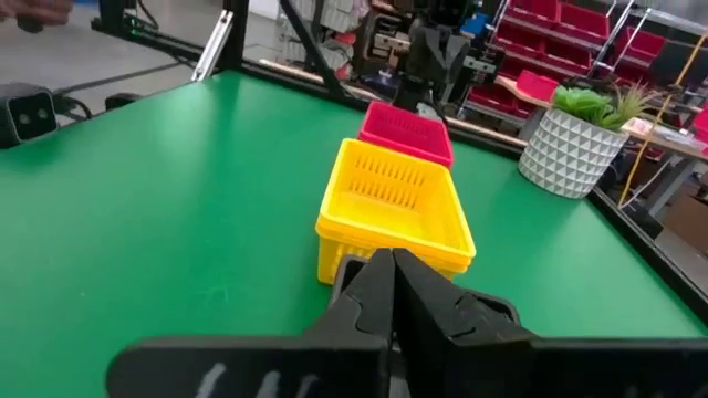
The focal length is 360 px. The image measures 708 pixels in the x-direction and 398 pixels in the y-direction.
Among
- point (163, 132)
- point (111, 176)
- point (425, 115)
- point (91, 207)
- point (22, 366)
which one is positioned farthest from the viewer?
point (425, 115)

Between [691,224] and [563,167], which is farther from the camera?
[691,224]

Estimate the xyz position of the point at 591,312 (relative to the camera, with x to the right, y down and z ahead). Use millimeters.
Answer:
(225, 107, 341)

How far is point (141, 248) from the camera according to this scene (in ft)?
0.844

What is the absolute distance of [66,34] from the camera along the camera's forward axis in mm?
2995

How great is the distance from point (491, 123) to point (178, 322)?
3.764 meters

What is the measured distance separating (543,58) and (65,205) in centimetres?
394.4

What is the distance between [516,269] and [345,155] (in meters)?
0.210

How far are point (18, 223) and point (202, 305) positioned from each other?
0.474ft

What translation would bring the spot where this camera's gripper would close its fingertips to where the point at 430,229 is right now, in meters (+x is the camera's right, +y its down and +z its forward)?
(0.060, 0.008, 0.235)

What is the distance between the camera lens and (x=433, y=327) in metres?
0.066

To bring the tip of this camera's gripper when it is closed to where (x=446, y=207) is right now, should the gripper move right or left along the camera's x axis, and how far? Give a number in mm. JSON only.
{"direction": "right", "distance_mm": 70}

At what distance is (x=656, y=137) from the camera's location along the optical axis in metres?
2.108

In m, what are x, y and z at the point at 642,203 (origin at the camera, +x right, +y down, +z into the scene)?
(2.136, 0.021, 2.661)

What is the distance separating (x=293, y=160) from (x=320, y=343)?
1.357 feet

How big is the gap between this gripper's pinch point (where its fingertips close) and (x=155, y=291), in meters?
0.190

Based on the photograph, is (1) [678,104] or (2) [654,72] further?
(2) [654,72]

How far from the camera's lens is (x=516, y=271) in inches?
14.34

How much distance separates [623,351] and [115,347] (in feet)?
0.769

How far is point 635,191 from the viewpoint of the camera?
264.7 cm

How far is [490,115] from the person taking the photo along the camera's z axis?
349.8 centimetres

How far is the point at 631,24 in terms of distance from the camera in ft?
11.261

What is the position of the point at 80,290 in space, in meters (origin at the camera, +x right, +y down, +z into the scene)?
(-0.169, 0.054, 0.217)

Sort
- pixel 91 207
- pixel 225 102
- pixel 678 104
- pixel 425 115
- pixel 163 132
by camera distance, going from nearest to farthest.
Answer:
pixel 91 207
pixel 163 132
pixel 225 102
pixel 425 115
pixel 678 104

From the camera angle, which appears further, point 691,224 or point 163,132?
point 691,224

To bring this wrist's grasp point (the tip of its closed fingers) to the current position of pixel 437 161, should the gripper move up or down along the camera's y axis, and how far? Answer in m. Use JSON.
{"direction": "up", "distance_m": 0.061}

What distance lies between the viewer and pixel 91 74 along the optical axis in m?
2.480
